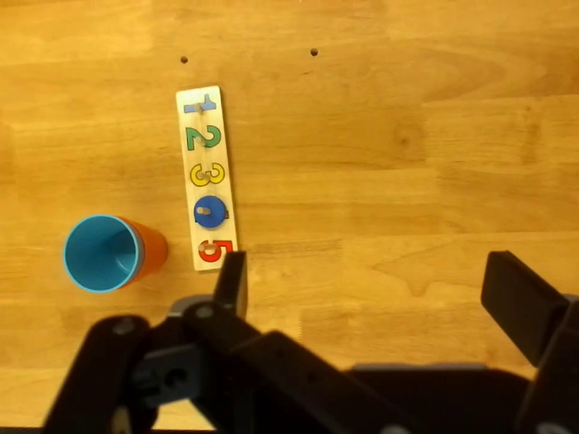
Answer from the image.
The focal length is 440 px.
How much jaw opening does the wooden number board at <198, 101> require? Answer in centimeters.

5.5cm

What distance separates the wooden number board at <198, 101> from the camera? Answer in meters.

0.538m

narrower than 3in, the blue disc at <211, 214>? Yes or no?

Yes

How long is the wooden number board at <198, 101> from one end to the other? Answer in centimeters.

21.9cm

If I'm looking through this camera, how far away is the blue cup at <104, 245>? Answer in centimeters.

50.9cm

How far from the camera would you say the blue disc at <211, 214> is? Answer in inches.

20.4in

